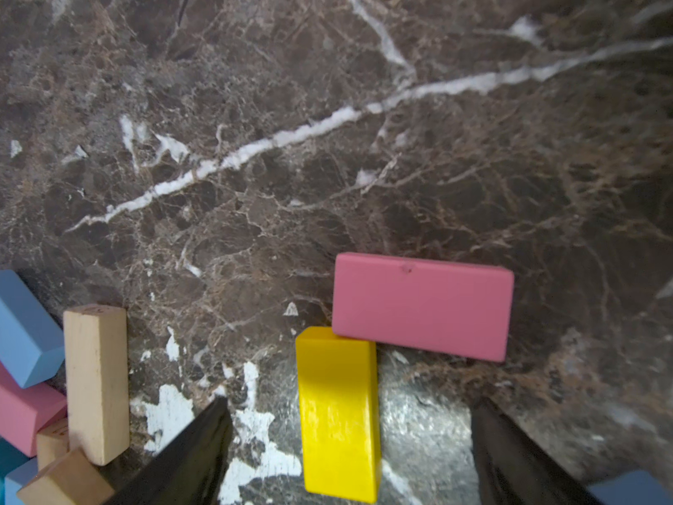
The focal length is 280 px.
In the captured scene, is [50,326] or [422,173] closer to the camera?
[422,173]

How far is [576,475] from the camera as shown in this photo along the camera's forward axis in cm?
10.0

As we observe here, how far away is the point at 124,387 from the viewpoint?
158mm

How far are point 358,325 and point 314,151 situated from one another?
0.227 ft

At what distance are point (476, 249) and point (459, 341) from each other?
0.033 meters

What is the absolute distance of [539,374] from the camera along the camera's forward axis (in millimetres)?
101

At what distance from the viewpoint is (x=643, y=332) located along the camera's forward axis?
0.298ft

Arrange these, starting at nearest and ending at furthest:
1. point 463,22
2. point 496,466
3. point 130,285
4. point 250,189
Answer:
1. point 496,466
2. point 463,22
3. point 250,189
4. point 130,285

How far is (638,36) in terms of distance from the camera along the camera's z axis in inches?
3.38

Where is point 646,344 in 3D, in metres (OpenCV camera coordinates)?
(0.105, 0.029, 0.091)

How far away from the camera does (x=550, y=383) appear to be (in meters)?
0.100

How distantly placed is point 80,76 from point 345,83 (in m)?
0.146

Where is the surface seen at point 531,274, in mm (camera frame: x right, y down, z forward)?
(71, 7, 99)

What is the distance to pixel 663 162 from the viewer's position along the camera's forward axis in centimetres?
8.6

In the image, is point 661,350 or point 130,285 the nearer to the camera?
point 661,350

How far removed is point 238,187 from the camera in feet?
0.435

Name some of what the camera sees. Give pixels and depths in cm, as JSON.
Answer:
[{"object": "yellow block", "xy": [340, 415], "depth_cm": 11.0}, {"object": "pink block", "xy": [422, 306], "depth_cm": 9.7}]

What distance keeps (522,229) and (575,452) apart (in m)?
0.079
